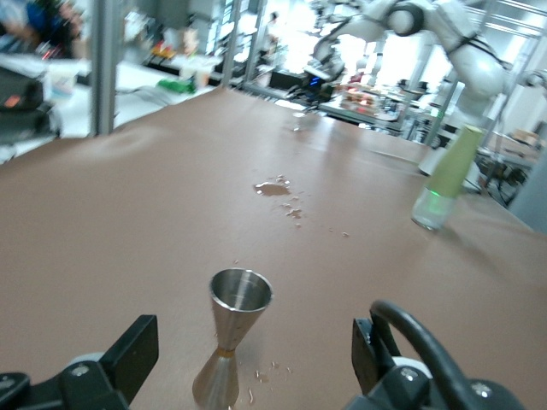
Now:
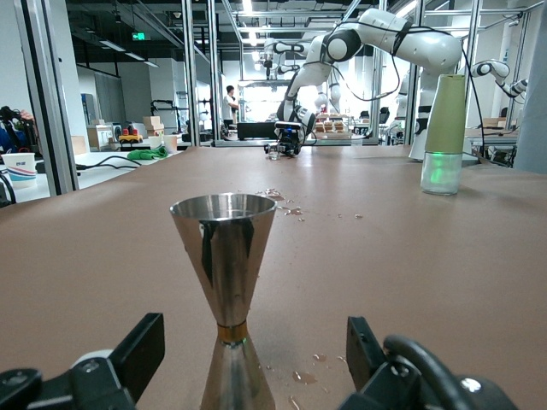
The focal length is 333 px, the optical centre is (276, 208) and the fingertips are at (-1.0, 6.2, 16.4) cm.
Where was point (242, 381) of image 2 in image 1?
[224, 380]
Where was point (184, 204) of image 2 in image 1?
[217, 276]
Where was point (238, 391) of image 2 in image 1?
[219, 384]
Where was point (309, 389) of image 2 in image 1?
[262, 386]
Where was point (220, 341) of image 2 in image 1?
[217, 354]
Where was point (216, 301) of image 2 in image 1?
[222, 338]
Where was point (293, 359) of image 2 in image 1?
[257, 361]
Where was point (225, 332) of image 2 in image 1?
[222, 352]
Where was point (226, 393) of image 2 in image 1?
[212, 384]
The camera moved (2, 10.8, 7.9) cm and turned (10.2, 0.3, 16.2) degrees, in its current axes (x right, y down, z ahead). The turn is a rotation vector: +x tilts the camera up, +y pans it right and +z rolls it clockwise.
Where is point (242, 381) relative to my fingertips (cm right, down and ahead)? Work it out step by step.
In image 1: (224, 380)
Lens distortion: small
With the camera's turn undone = (224, 380) rotated by (-10.2, -0.3, -16.2) degrees = (281, 472)
Disparity in y = 472 - 381 = 91 px
Pixels from centre = 472 - 208 = 264 px
Depth = (focal length * move down - pixels from centre * move ahead) / disparity = (333 * 10.8 - 264 * 7.9) / 91 = (3596.4 - 2085.6) / 91 = 1510.8 / 91 = 16.6 cm
Right of the camera = (x - centre x) * depth / focal length = (242 - 276) * 16.6 / 333 = -1.7 cm
Down from the camera = (y - centre y) * depth / focal length = (381 - 208) * 16.6 / 333 = 8.6 cm
From the fingertips = (right, down, depth) - fingertips = (-1.7, 8.6, 16.6) - (-1.0, 6.2, 16.4) = (-0.7, 2.4, 0.2) cm
Is that point where the fingertips would close? no
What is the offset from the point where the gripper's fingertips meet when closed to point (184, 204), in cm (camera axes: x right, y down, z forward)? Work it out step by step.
In image 1: (217, 276)
Lens distortion: small
With the camera's turn undone = (217, 276) rotated by (-10.2, -0.3, -16.2) degrees = (243, 355)
Disparity in y = 355 - 204 = 151 px
Pixels from centre = 355 - 208 = 147 px
Depth = (focal length * move down - pixels from centre * move ahead) / disparity = (333 * 10.8 - 147 * 7.9) / 151 = (3596.4 - 1161.3) / 151 = 2435.1 / 151 = 16.1 cm
Right of the camera = (x - centre x) * depth / focal length = (184 - 276) * 16.1 / 333 = -4.4 cm
Down from the camera = (y - centre y) * depth / focal length = (204 - 208) * 16.1 / 333 = -0.2 cm
From the fingertips = (right, down, depth) - fingertips = (-4.4, -0.2, 16.1) - (-1.0, 6.2, 16.4) = (-3.4, -6.4, -0.3) cm
Is that point where the fingertips would close? no
